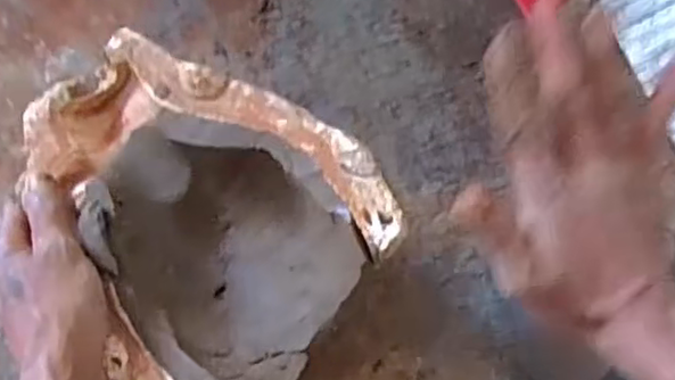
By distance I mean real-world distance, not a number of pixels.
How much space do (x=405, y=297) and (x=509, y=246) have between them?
0.352ft

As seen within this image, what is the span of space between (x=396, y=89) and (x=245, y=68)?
0.105 metres

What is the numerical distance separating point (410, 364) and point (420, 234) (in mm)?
87

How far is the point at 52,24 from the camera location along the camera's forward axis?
529 mm

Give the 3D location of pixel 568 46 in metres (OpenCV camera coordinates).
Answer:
(0.123, -0.077, 0.434)

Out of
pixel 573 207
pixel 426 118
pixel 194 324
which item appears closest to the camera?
pixel 573 207

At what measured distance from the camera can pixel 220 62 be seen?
523 millimetres

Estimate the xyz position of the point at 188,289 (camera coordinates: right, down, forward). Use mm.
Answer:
(-97, 64, 469)

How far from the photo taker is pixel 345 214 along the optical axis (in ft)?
1.382

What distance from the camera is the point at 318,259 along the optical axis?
463mm

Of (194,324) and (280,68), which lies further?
(280,68)

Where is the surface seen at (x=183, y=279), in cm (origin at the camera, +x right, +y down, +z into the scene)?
(-10.0, 5.8, 47.0)

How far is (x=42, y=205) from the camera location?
0.441 m

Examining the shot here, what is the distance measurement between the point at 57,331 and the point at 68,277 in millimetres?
33

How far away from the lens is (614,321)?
416 millimetres

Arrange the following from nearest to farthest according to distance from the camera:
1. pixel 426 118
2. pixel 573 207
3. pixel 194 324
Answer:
pixel 573 207 → pixel 194 324 → pixel 426 118

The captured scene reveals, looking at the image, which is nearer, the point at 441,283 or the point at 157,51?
the point at 157,51

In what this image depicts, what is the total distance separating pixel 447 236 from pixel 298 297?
0.372 feet

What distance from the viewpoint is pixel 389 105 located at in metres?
0.525

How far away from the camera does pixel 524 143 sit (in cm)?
41.5

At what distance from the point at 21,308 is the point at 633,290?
13.12 inches

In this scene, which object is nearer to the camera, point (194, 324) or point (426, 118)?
point (194, 324)

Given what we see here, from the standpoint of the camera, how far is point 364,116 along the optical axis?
52.4 cm
